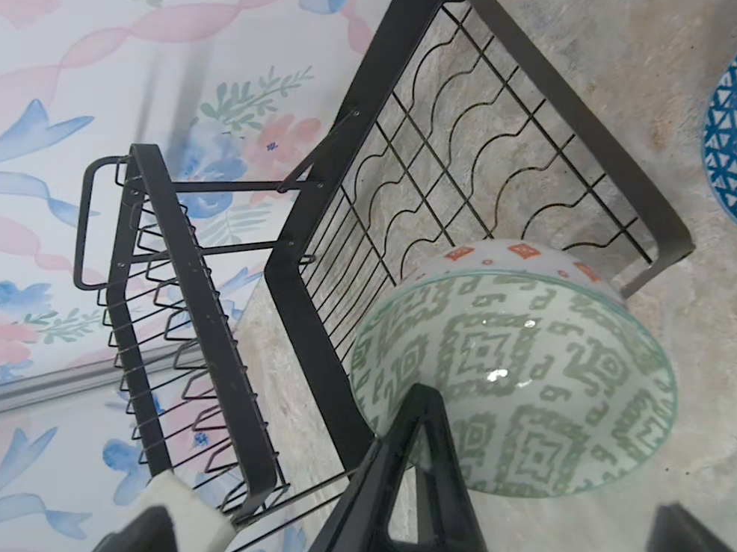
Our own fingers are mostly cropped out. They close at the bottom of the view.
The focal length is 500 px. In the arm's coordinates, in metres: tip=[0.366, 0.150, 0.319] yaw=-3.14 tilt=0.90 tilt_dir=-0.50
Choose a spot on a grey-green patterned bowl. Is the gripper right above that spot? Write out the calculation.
Grey-green patterned bowl: pixel (549, 370)
Going straight down, the gripper lands at: (674, 376)
Offset right in the picture ≈ -0.056 m
Offset up in the picture ≈ -0.013 m
Picture right, in the arm's axes = (cos(yaw), sin(yaw)) = (cos(-3.14), sin(-3.14)) = (-1.000, -0.002)
Picture up, in the arm's axes = (-sin(yaw), cos(yaw)) = (0.002, -1.000)
Move = offset right × picture right + offset up × picture up = -0.056 × (-1.000, -0.002) + (-0.013) × (0.002, -1.000) = (0.056, 0.013) m
New position = tip + move = (0.366, 0.150) + (0.056, 0.013) = (0.422, 0.163) m
Length of the move = √(0.056² + 0.013²) = 0.057 m
Lined up (within 0.02 m)? 0.057 ≥ 0.02, so no
